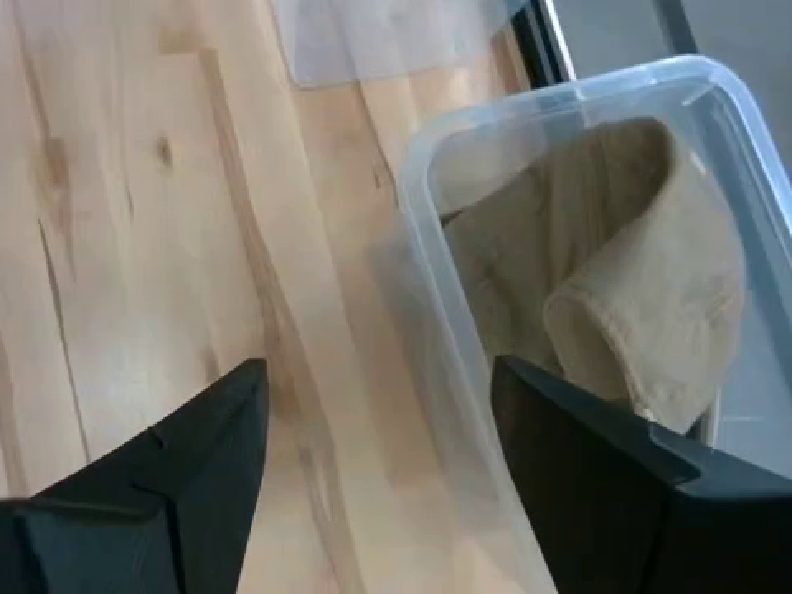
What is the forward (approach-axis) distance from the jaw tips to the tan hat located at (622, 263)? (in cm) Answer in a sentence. To be level with the tan hat located at (622, 263), the gripper must still advance 6.3 centimeters.
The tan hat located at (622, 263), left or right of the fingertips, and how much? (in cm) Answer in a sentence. Laterally, the tan hat located at (622, 263) lies away from the gripper tips by 7.6 centimeters right.
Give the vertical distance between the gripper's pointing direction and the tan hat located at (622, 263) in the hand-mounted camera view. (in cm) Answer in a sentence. In the eye-in-hand camera, the up/down gap between the gripper's aim and the tan hat located at (622, 263) is 0.7 centimeters up.
